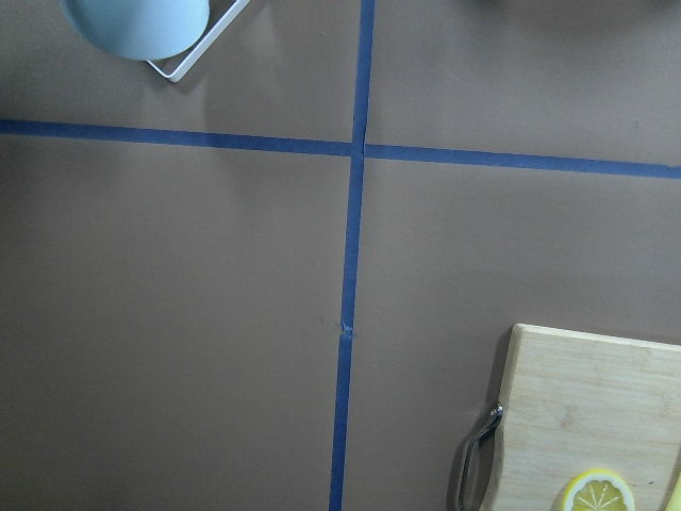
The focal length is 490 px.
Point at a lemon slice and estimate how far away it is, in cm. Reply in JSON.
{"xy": [597, 490], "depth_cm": 36.7}
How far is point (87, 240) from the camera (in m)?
0.363
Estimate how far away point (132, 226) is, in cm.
36.3
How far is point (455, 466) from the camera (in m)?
0.388
